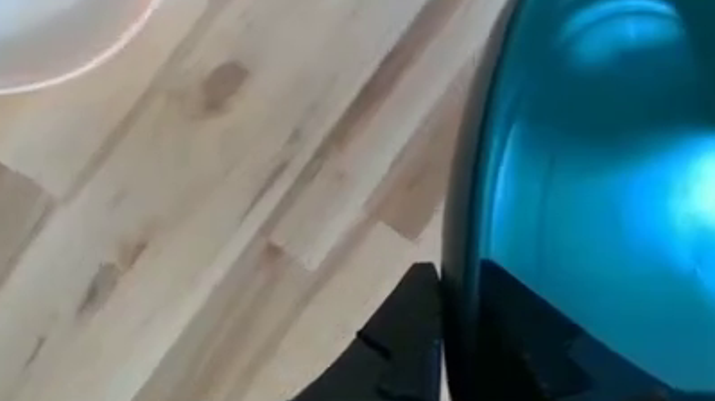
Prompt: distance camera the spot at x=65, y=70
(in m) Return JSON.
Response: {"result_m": 0.294}

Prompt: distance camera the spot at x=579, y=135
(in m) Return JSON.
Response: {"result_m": 0.141}

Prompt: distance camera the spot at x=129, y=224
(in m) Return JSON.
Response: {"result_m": 0.328}

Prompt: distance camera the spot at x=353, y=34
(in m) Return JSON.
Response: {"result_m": 0.350}

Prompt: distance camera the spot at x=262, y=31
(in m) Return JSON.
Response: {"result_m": 0.335}

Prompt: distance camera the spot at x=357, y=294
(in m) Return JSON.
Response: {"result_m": 0.372}

